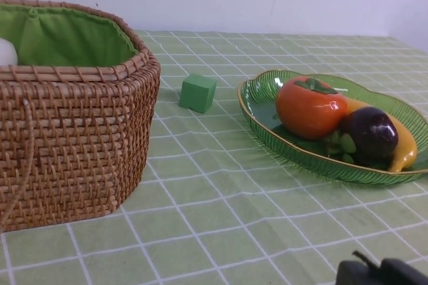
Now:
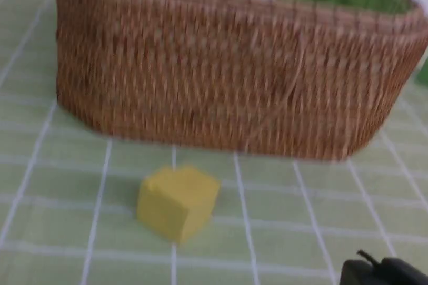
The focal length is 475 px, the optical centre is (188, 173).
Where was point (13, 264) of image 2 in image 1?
out of view
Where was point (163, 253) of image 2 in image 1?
out of view
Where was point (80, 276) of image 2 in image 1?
out of view
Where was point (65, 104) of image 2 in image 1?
out of view
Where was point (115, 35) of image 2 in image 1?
out of view
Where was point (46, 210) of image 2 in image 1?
out of view
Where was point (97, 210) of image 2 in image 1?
out of view
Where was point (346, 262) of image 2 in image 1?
on the gripper
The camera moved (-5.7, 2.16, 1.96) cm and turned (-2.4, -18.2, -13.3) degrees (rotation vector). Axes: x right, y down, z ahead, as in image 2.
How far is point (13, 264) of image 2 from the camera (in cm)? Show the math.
In image 1: out of view, so can't triangulate
Depth by eye ≈ 24.7 cm
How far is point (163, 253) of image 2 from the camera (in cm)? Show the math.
In image 1: out of view, so can't triangulate
Depth by eye ≈ 27.7 cm
